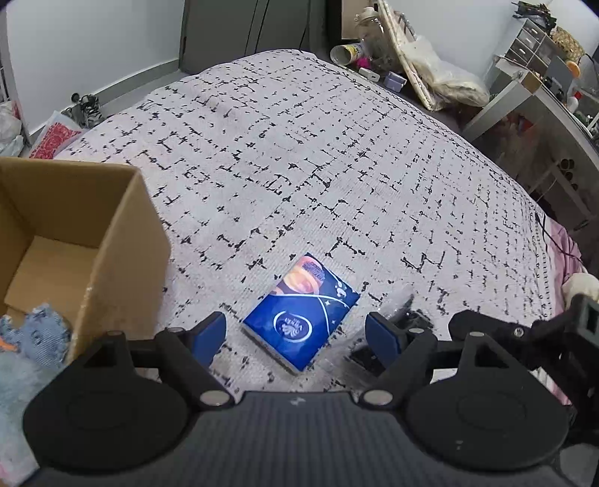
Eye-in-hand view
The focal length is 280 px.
farther one between the spot at (489,256) and the spot at (368,472): the spot at (489,256)
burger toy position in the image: can't see any burger toy
pixel of the white round logo: (301,313)
the spot at (175,351) distance from the spot at (124,209): 6.8 cm
open brown cardboard box position in the image: (124,240)
